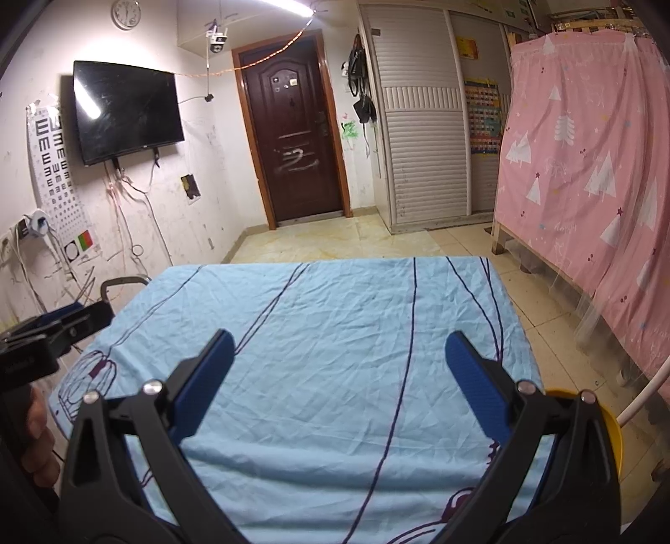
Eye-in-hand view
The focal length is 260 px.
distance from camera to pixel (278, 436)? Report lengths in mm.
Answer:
I'd say 156 millimetres.
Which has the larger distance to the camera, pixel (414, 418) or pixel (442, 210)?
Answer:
Farther: pixel (442, 210)
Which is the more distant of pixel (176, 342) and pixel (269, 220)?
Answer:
Pixel (269, 220) is deeper.
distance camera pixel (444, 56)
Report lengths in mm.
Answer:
I'd estimate 1415 millimetres.
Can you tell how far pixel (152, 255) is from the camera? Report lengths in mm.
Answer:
Estimated at 1169 millimetres.
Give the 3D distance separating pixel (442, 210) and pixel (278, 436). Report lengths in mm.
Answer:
About 2213 millimetres apart.
